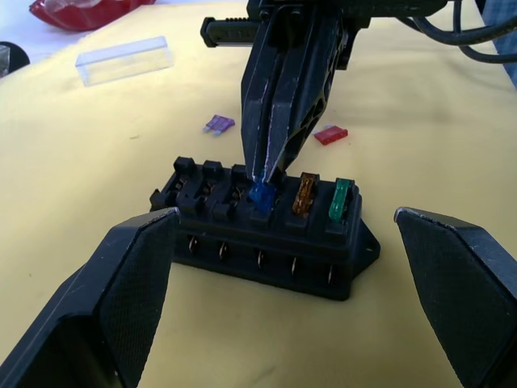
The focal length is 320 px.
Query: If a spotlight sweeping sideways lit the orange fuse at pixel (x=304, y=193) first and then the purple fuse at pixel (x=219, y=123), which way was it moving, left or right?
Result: left
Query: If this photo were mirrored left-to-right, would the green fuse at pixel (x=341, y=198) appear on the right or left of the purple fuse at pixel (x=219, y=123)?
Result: left
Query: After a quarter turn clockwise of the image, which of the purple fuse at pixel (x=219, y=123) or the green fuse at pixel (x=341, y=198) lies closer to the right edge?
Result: the purple fuse
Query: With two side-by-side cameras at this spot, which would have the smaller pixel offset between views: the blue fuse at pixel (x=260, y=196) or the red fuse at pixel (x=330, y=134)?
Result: the red fuse
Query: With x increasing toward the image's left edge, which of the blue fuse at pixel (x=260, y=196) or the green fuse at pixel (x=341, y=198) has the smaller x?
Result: the green fuse
